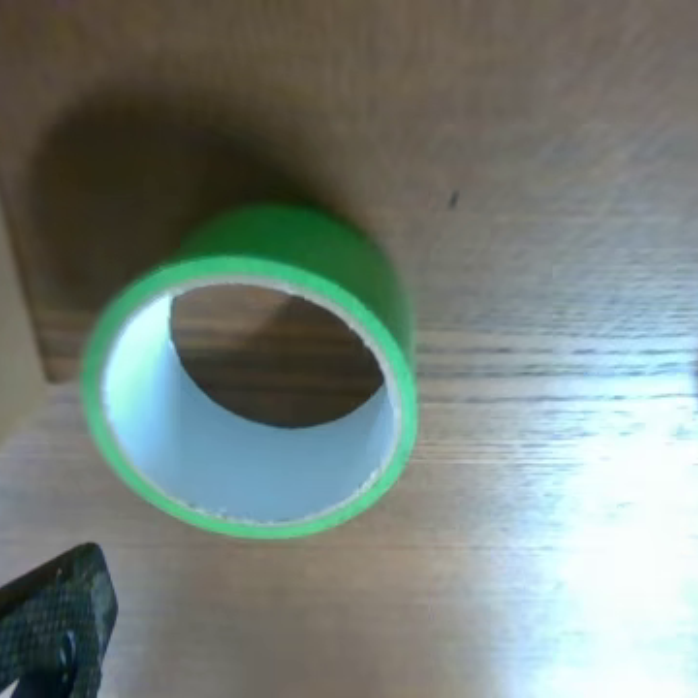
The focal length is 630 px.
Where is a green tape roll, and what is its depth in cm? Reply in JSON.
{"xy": [258, 481], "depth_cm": 20.3}
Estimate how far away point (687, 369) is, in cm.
22.4
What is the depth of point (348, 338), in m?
0.21
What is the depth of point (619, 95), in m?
0.18
